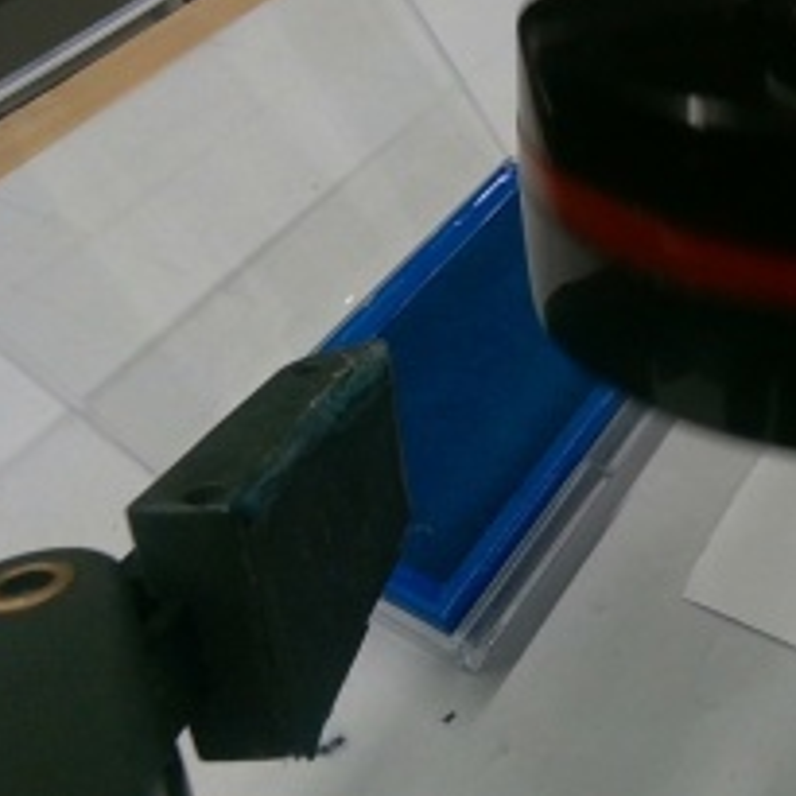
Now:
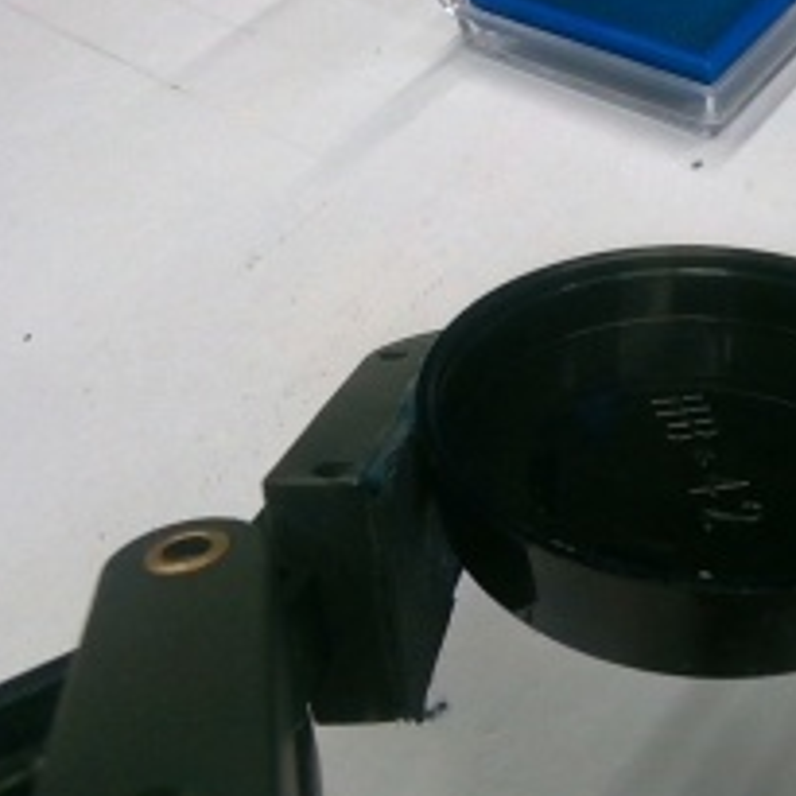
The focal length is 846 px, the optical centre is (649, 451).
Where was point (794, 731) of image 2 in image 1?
out of view
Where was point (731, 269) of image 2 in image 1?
out of view
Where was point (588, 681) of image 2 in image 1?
out of view
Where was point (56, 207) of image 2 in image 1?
out of view
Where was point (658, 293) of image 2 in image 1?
out of view
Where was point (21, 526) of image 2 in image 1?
out of view
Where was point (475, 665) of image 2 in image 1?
out of view
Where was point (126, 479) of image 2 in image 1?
out of view
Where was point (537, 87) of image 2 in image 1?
hidden
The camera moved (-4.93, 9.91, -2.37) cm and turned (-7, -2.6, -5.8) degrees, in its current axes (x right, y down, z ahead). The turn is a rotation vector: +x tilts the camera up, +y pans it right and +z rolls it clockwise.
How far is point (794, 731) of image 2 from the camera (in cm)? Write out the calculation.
Same point in image 1: out of view, so can't triangulate
Estimated depth ≈ 13.4 cm
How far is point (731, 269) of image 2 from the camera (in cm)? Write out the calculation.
Same point in image 1: out of view, so can't triangulate
Estimated depth ≈ 8.8 cm
